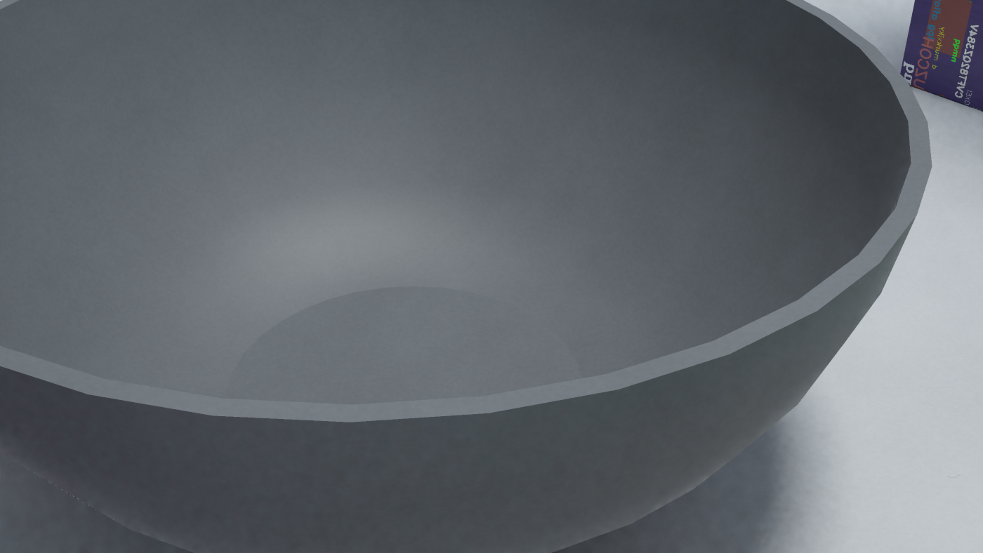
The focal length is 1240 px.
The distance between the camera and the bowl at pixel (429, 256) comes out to 27.5 cm.
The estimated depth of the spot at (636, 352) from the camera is 24.4 cm.
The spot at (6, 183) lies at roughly 23.2 cm from the camera.
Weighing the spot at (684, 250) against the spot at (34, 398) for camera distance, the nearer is the spot at (34, 398).
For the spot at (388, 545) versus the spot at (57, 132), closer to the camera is the spot at (388, 545).
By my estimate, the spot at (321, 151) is 28.0 cm from the camera.
